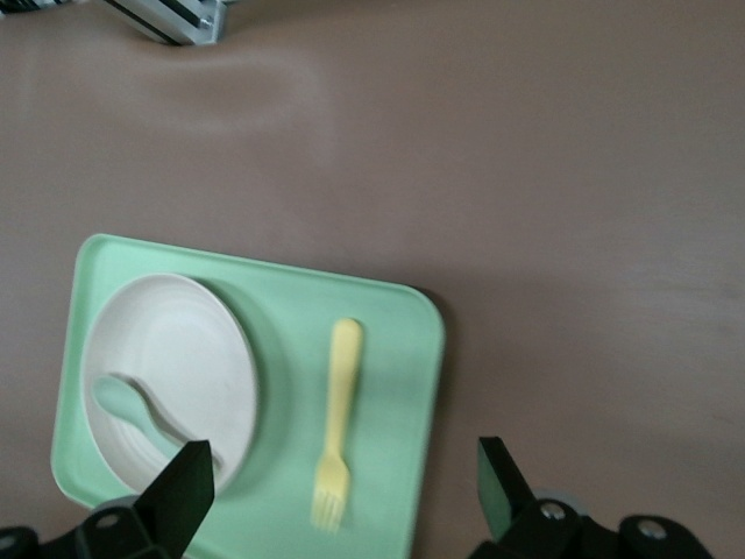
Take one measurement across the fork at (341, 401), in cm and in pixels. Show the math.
Physical size ~ 16.6 cm
Opposite edges: (326, 528), (351, 319)
Apparent size = sqrt((351 - 326)**2 + (528 - 319)**2) = 210 px
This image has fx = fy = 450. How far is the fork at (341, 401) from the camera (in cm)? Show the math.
Distance from the camera = focal length * physical size / apparent size = 450 * 16.6 / 210 = 35.6 cm
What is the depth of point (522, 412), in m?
0.300
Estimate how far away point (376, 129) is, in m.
0.345
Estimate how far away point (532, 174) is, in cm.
30.1
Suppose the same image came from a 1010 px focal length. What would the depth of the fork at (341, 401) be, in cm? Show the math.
Distance from the camera = focal length * physical size / apparent size = 1010 * 16.6 / 210 = 79.8 cm
